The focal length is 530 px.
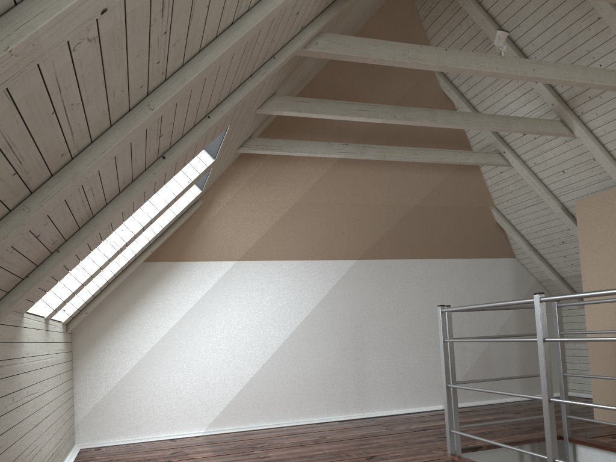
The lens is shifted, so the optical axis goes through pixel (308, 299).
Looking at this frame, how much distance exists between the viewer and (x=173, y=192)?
2873 mm

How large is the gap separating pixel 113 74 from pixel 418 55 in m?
1.68

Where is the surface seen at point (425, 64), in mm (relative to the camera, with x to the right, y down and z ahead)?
(522, -1052, 2361)

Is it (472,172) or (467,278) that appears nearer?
(472,172)

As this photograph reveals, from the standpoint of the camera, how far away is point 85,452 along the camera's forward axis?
139 inches

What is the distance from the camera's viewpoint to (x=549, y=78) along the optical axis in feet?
8.43

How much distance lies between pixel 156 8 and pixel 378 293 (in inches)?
141

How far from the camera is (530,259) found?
4.75 meters

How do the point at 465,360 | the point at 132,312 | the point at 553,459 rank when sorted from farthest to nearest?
1. the point at 465,360
2. the point at 132,312
3. the point at 553,459

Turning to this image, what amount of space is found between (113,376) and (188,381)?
52cm

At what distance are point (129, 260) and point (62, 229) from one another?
181 cm

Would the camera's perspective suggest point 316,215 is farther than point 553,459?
Yes

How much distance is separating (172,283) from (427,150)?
208 centimetres

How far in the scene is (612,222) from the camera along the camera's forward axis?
348 centimetres

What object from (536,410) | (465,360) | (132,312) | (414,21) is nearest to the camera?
(414,21)

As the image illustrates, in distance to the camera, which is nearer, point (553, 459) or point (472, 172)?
point (553, 459)

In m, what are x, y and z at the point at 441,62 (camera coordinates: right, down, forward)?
(0.60, -1.07, 2.39)

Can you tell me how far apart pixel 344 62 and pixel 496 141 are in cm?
125

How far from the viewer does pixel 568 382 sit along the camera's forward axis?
16.2 ft

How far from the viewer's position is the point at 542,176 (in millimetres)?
3876

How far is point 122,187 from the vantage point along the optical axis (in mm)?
1824

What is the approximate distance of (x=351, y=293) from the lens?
4.36m

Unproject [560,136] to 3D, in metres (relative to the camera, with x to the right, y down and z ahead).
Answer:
(1.67, -1.08, 3.50)
